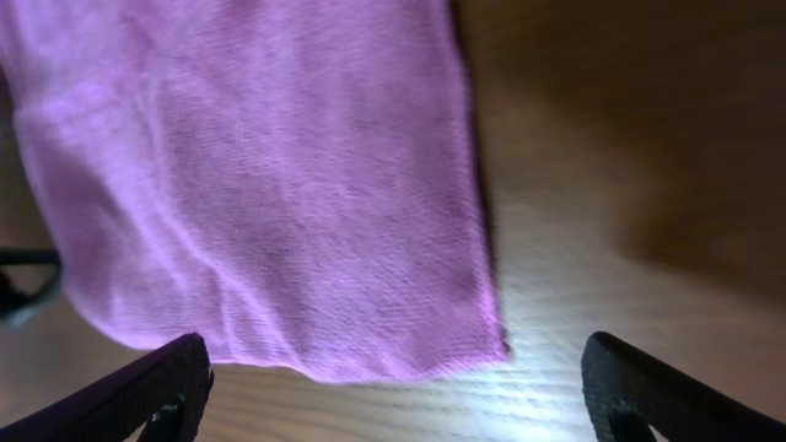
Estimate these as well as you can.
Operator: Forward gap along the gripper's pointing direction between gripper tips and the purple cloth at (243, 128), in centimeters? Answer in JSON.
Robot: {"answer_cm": 10.1}
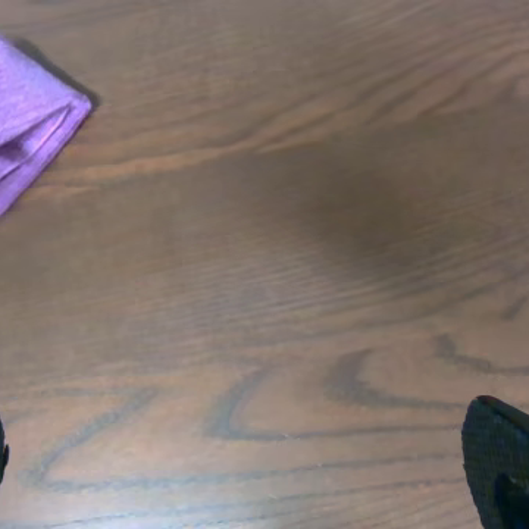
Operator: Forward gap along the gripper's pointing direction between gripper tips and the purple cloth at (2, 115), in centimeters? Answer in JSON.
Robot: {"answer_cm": 35.2}
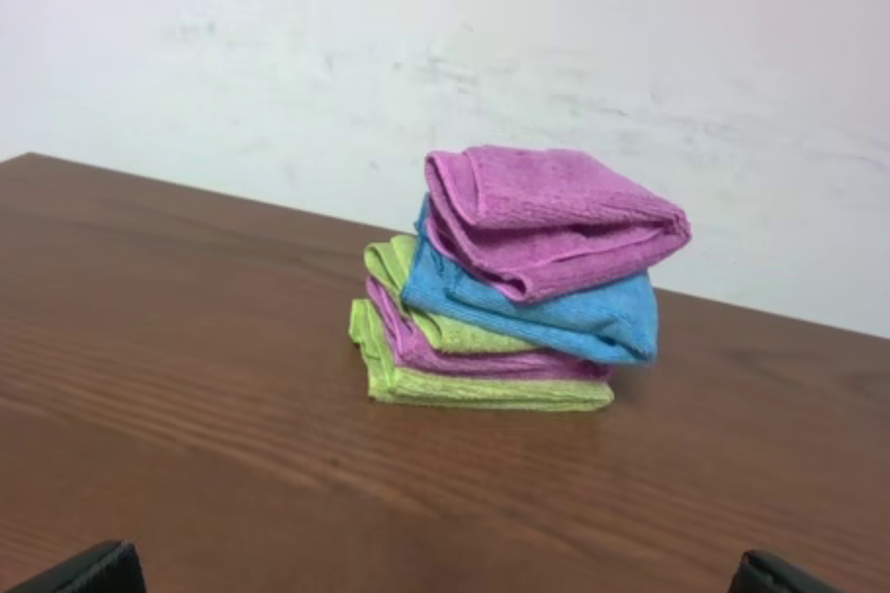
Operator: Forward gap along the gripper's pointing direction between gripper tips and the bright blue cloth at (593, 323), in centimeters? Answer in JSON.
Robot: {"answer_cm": 26.8}
